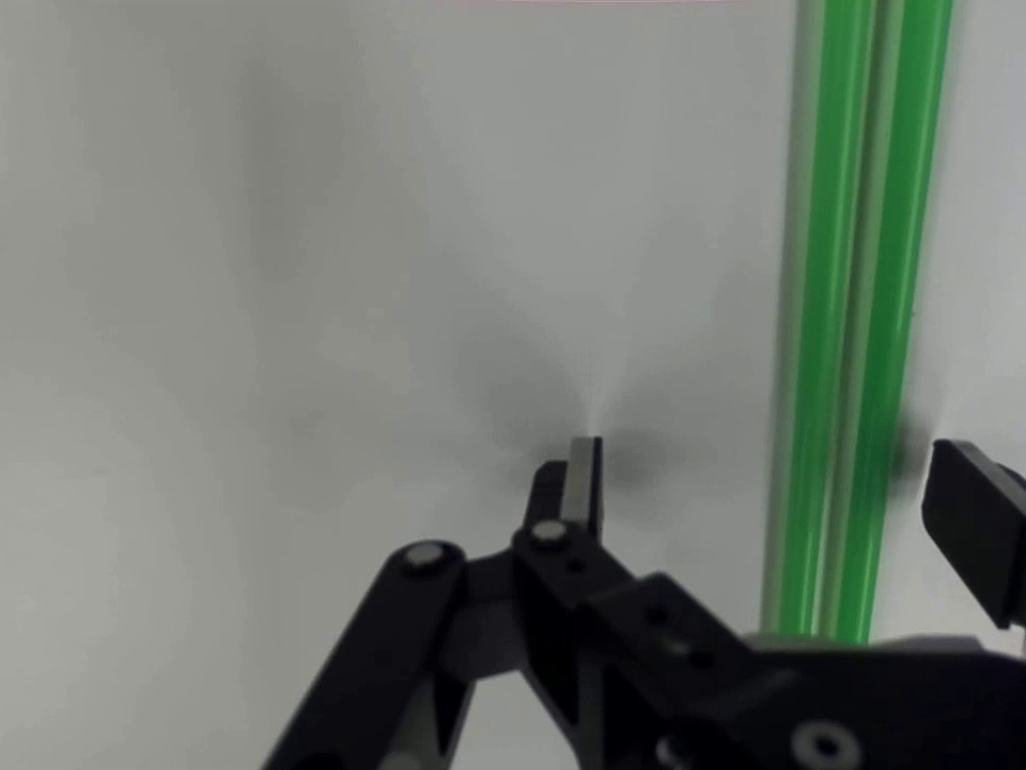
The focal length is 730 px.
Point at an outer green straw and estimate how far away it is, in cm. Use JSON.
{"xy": [881, 306], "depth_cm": 14.9}
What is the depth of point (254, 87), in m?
0.133
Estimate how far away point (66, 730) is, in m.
0.186
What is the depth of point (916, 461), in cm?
16.4
